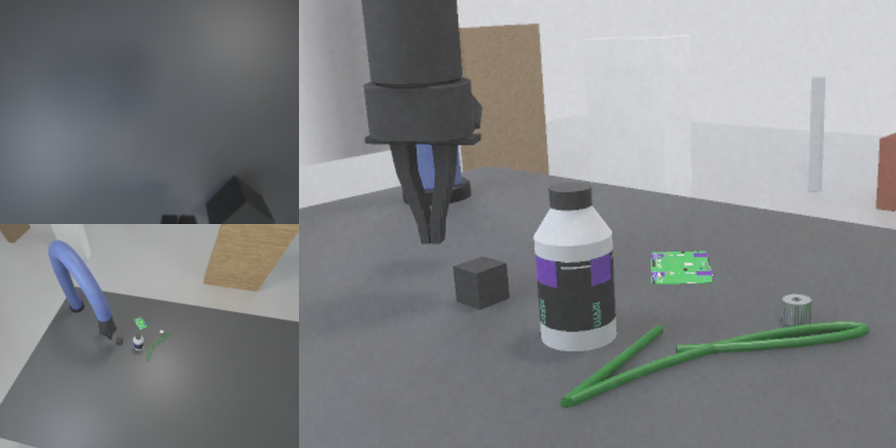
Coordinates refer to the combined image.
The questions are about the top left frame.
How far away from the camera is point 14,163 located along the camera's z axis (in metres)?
0.159

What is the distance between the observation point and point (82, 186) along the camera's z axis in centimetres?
15.7

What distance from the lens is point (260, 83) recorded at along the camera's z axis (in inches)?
4.99

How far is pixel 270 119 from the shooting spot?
0.431ft

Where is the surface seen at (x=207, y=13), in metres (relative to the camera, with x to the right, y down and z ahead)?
(0.033, -0.059, 0.120)

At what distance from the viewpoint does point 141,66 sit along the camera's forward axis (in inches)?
5.20

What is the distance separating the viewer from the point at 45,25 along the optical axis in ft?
0.426

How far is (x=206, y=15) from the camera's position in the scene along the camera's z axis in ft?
0.396

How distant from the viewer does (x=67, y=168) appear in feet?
0.506
